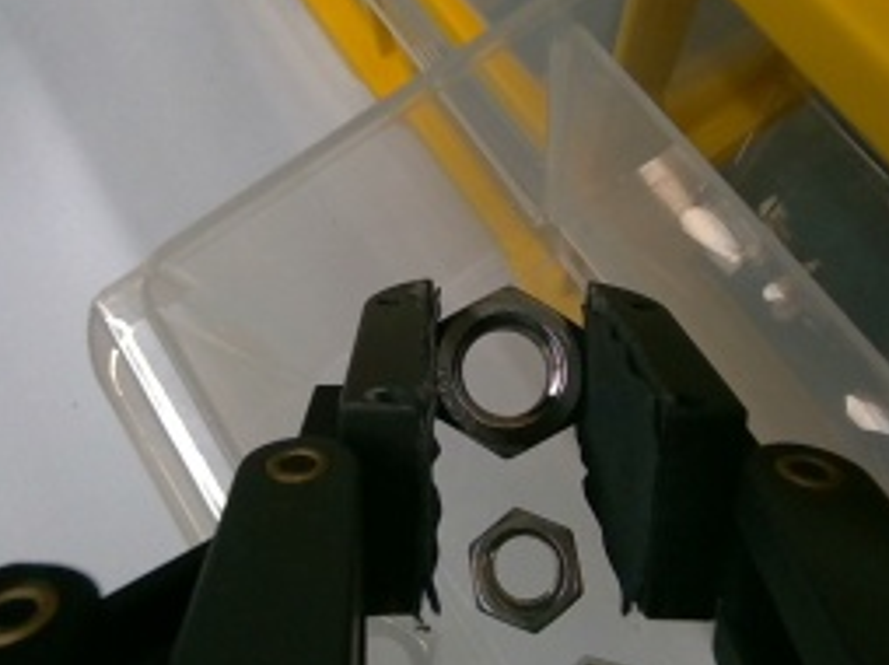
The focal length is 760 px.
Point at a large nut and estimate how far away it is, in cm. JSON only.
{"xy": [509, 313], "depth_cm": 9.9}
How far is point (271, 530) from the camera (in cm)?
6.1
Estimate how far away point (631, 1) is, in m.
0.12
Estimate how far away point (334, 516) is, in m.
0.06
